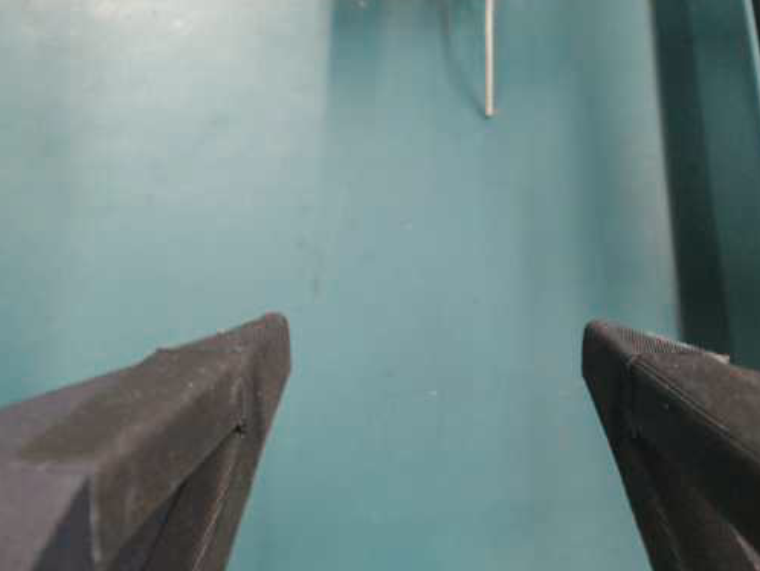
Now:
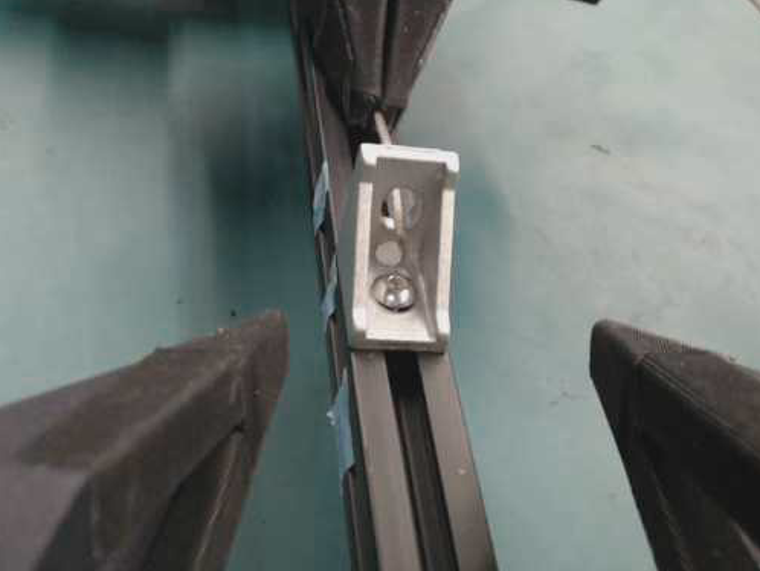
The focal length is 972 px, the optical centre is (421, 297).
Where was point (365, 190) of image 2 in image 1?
out of view
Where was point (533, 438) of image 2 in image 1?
out of view
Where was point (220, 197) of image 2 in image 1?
[675, 59]
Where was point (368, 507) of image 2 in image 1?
out of view
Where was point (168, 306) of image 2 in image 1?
[645, 159]
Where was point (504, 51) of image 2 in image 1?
out of view
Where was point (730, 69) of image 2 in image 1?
out of view
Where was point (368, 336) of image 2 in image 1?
out of view
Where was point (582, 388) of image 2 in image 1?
out of view
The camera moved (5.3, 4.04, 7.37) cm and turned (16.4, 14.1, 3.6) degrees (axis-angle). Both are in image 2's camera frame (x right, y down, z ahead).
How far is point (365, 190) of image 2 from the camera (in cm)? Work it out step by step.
In image 1: out of view, so can't triangulate
Depth ~ 18.0 cm
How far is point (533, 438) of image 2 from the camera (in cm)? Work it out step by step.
In image 1: out of view, so can't triangulate
Depth ~ 22.0 cm
